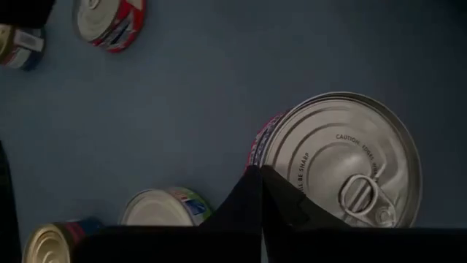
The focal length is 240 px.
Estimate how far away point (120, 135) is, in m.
0.26
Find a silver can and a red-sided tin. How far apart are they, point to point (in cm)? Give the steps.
Silver can: at (341, 150), depth ≈ 11.5 cm
Red-sided tin: at (109, 18), depth ≈ 23.6 cm
Offset across the image ≈ 21.7 cm
Depth offset = 23.6 - 11.5 = 12.1 cm
Distance = sqrt(offset across the image^2 + depth offset^2) = sqrt(21.7^2 + 12.1^2) = 24.8 cm
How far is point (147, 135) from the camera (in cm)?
24.3
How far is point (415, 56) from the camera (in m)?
0.14
